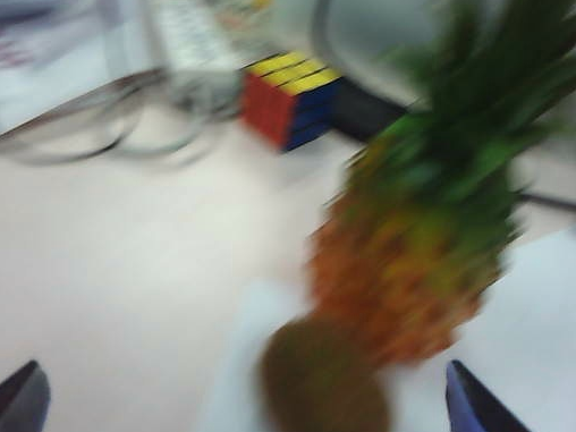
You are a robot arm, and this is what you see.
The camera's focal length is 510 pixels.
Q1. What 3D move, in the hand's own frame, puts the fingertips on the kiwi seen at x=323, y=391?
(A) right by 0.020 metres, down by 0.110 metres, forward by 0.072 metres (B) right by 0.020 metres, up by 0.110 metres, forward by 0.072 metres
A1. A

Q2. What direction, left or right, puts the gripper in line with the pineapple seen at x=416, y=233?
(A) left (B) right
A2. B

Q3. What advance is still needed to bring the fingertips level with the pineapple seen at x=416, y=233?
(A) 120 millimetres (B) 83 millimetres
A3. A

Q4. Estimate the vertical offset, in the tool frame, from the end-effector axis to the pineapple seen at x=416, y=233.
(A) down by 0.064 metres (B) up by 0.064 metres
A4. A

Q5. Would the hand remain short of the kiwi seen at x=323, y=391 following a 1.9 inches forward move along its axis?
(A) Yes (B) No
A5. A

